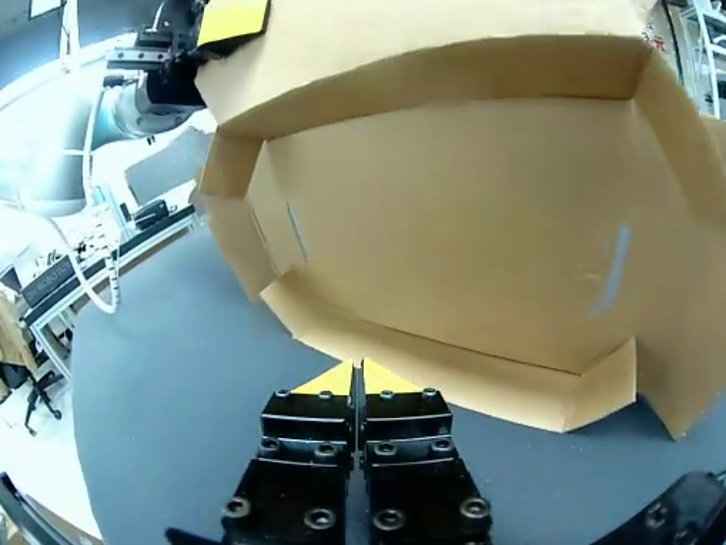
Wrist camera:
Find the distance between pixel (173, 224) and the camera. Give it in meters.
1.124 m
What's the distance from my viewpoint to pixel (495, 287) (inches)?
5.3 in
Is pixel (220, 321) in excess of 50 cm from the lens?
nope
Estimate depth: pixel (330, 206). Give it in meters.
0.178 m
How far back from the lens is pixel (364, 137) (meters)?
0.138 m
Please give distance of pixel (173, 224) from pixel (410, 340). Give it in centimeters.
129.6 cm
